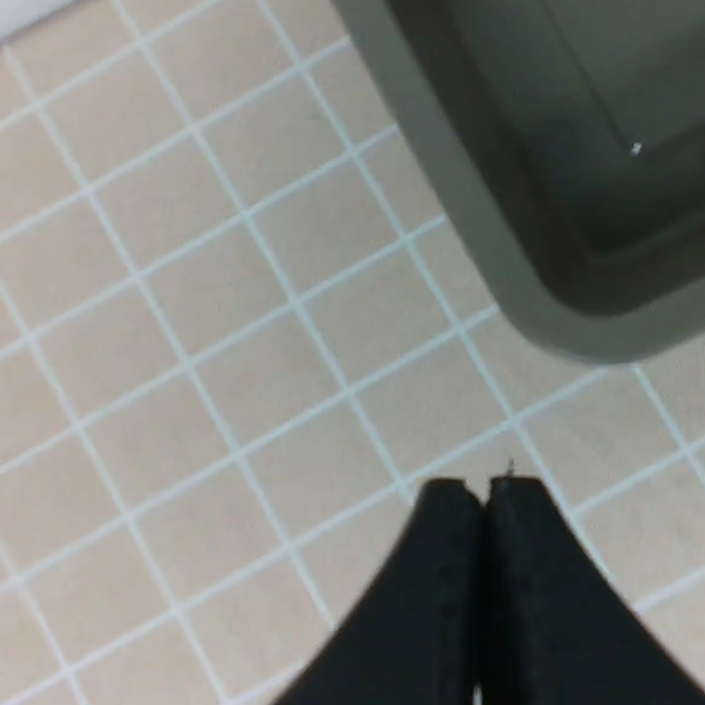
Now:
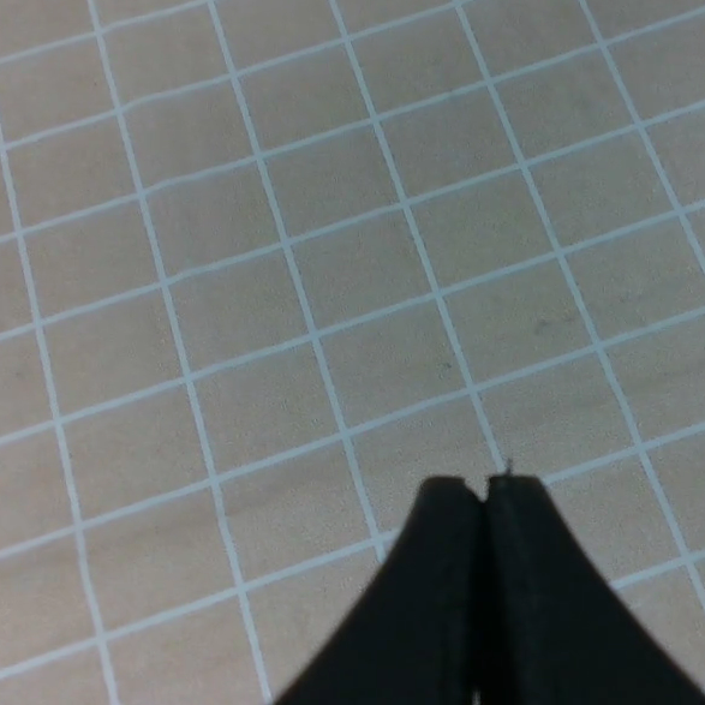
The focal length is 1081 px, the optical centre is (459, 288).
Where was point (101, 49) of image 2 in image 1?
[144, 544]
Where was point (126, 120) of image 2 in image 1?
[195, 628]
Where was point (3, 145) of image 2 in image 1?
[73, 678]
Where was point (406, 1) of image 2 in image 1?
[463, 434]
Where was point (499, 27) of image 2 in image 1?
[572, 451]
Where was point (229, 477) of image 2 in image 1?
out of view
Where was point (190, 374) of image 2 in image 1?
out of view
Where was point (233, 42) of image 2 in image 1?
[285, 515]
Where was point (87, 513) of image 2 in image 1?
out of view
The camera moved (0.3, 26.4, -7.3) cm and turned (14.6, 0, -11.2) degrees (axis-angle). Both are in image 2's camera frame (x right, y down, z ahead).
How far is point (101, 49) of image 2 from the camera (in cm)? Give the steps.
In image 1: (144, 544)
Lens distortion: small
Corrected for the turn = (144, 544) rotated by (-14.6, 0, 11.2) degrees = (39, 783)
Parallax in y = 783 - 49 = 734 px
Pixels from centre = 783 - 288 = 495 px
Depth = (focal length * move down - pixels from centre * move ahead) / parallax = (1081 * 26.4 - 495 * (-7.3)) / 734 = (28538.4 - (-3613.5)) / 734 = 32151.9 / 734 = 43.8 cm
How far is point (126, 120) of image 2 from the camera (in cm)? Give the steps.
In image 1: (195, 628)
Lens distortion: small
Corrected for the turn = (195, 628) rotated by (-14.6, 0, 11.2) degrees = (67, 894)
Parallax in y = 894 - 120 = 774 px
Pixels from centre = 894 - 288 = 606 px
Depth = (focal length * move down - pixels from centre * move ahead) / parallax = (1081 * 26.4 - 606 * (-7.3)) / 774 = (28538.4 - (-4423.8)) / 774 = 32962.2 / 774 = 42.6 cm
